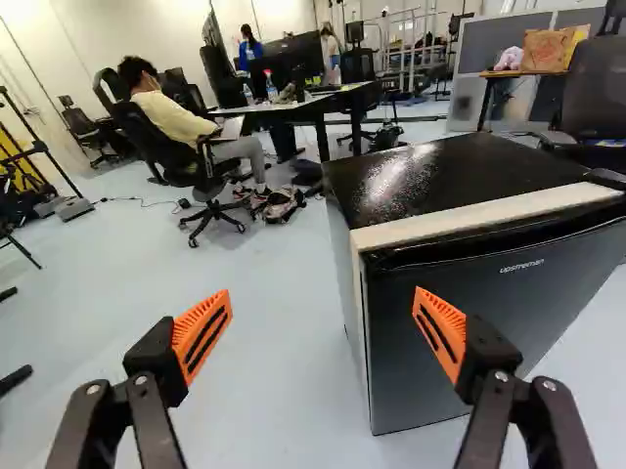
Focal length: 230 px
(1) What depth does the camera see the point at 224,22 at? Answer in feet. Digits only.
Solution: 17.6
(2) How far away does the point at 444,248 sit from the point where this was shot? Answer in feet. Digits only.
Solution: 1.0
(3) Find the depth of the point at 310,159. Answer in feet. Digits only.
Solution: 10.0
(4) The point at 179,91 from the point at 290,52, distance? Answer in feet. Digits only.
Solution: 3.6
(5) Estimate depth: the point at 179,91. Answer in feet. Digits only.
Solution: 7.0
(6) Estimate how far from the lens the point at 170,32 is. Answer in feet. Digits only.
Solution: 16.1
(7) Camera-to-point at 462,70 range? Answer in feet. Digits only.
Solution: 9.4
